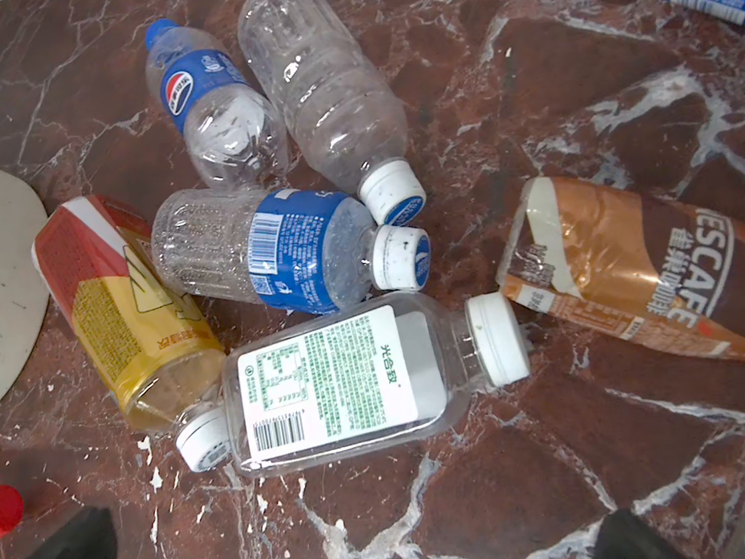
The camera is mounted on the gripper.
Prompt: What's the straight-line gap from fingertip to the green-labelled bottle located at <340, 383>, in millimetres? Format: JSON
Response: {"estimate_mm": 152}

